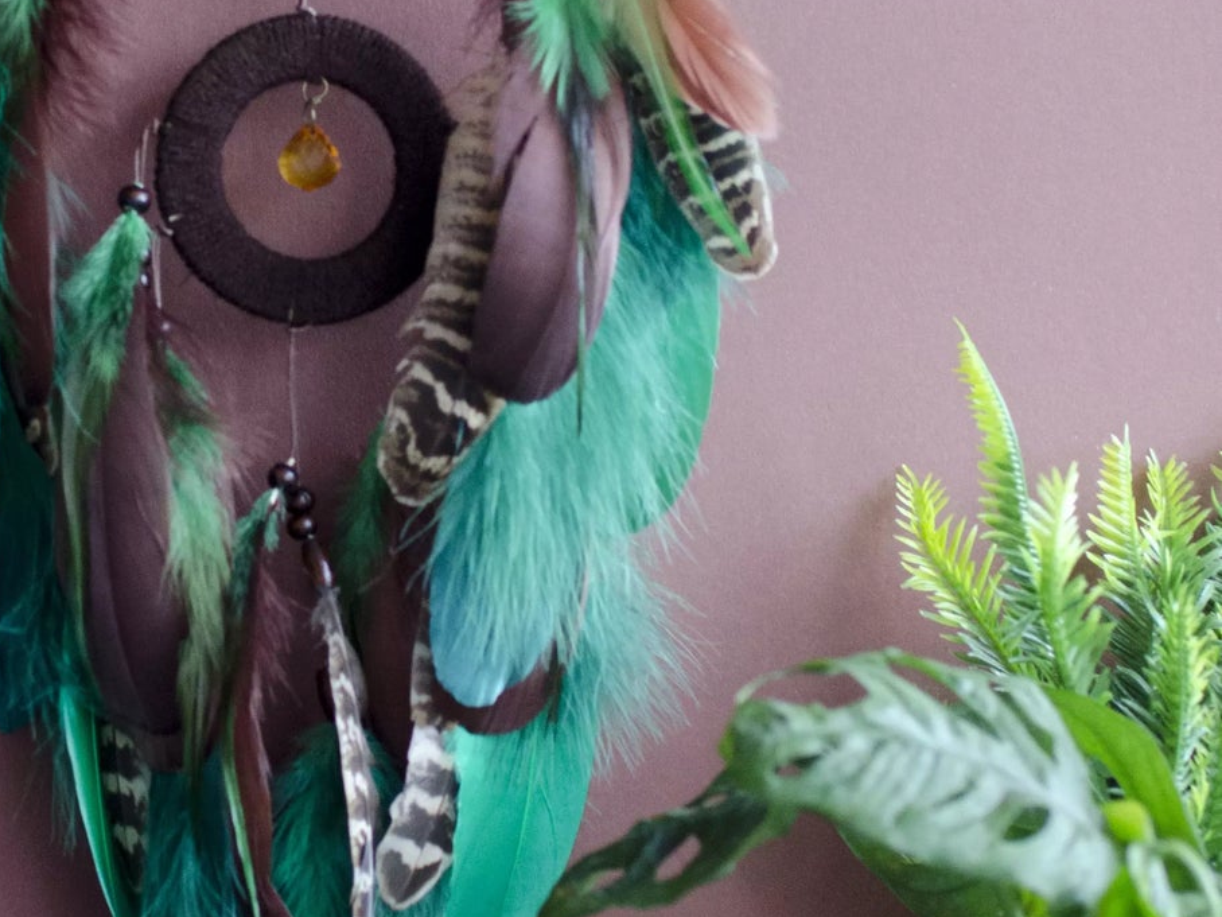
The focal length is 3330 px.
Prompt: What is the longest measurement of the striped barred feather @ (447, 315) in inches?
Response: 4.1 inches

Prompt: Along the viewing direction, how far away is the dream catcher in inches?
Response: 30.3 inches

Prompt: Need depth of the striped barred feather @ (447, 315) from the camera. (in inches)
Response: 31.1 inches

